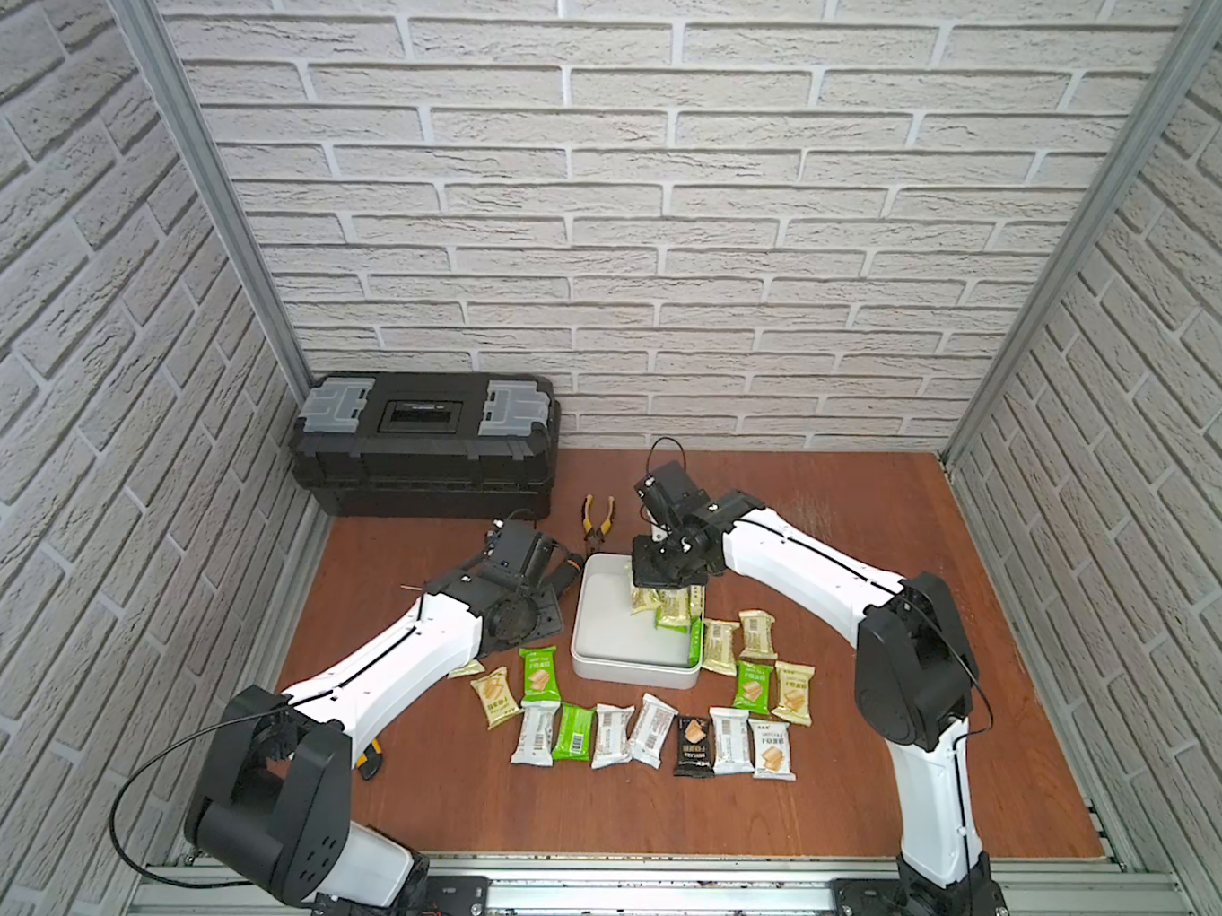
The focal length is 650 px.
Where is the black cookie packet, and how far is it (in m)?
(694, 737), 0.874 m
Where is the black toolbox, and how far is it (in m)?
(455, 446), 1.007 m
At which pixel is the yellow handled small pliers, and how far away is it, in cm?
(593, 542), 109.2 cm
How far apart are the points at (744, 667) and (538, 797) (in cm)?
33.7
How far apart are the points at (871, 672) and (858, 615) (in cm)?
4.8
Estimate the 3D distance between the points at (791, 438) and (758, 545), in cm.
67.0
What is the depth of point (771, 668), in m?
0.944
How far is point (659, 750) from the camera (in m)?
0.868
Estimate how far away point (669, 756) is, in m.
0.872
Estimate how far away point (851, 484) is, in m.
1.191
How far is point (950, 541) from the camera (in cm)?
111.5
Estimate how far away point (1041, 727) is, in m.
0.909
